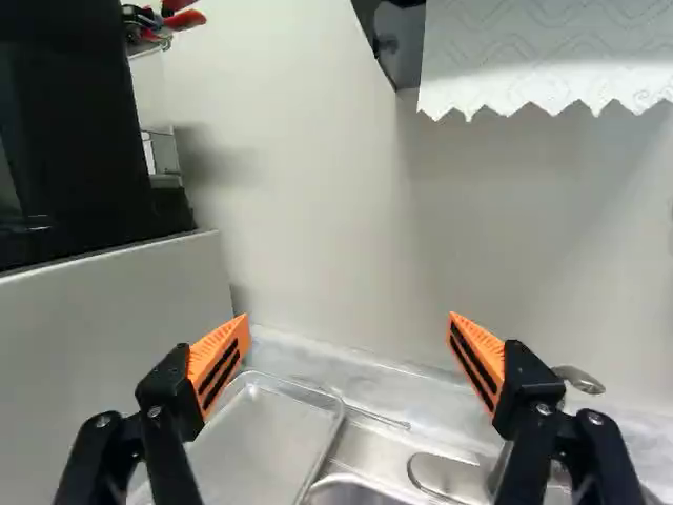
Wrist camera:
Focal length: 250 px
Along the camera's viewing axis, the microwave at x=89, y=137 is 27 centimetres out.
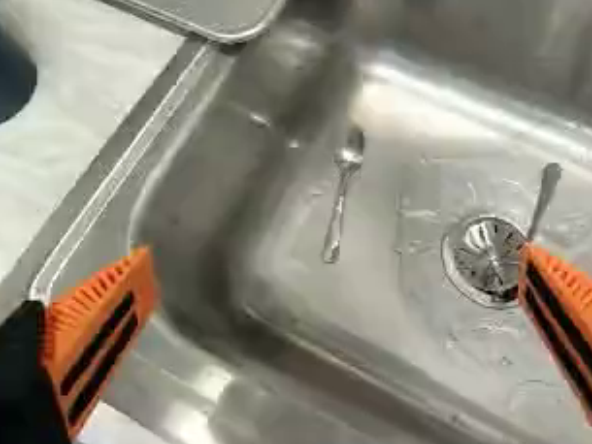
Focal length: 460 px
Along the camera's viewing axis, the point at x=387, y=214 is 53 centimetres out.
